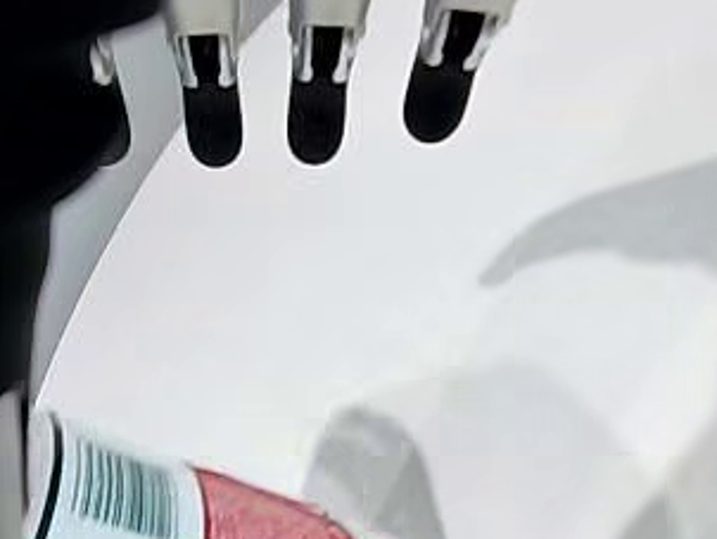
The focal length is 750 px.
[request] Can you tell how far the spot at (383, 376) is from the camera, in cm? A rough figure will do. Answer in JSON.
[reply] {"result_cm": 29}
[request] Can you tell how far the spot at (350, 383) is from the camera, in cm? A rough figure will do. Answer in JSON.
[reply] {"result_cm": 30}
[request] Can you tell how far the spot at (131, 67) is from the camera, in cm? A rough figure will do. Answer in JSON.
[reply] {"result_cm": 67}
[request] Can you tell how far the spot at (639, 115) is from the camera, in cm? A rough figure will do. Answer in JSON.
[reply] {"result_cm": 27}
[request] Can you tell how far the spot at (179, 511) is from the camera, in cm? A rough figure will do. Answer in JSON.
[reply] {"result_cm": 15}
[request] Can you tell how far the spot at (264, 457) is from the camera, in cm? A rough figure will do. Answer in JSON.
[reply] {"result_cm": 31}
